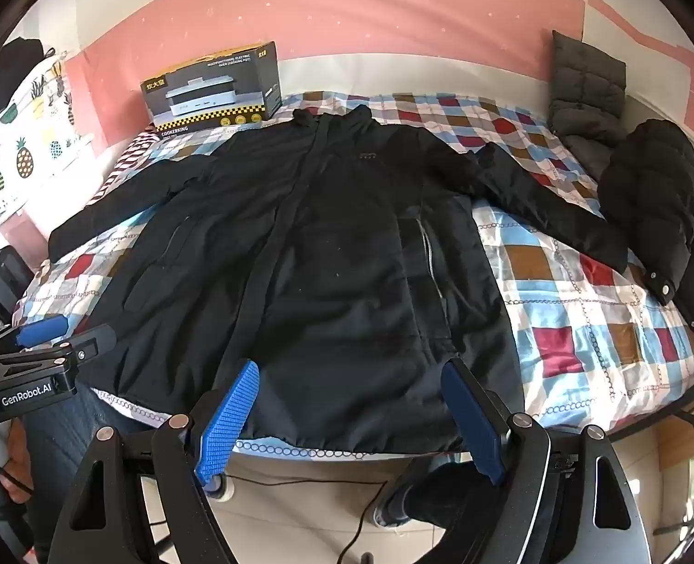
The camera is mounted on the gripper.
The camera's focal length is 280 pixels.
point (189, 419) camera range ... 71 millimeters
point (523, 265) z-depth ... 345 millimeters
viewer distance to point (560, 230) ... 357 millimeters
point (115, 300) range from camera ... 274 millimeters
point (226, 488) distance from lens ... 465 millimeters
larger camera distance point (252, 105) or point (297, 214) ... point (252, 105)
